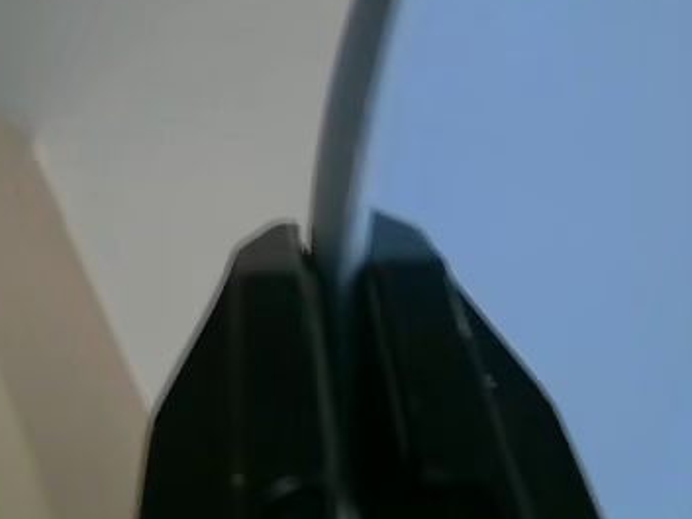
### How far from the camera would you say pixel <553, 498> is?
It's roughly 2.6 in from the lens.

### How far away does pixel <687, 6> sit from the point where this was shot?
Roughly 6.1 in.

### quick check: pixel <667, 518> or pixel <406, 361> closer to cam?
Should be pixel <406, 361>.

### i need the depth for pixel <520, 377>
About 2.9 in from the camera.

### Distance of pixel <477, 345> from the lens?
Its depth is about 2.9 in.

### How far away from the viewer does pixel <475, 10> sit?
It's about 4.5 in away.

### how far is pixel <553, 498> from pixel <475, 10> in real life
Best guess: 2.9 in.

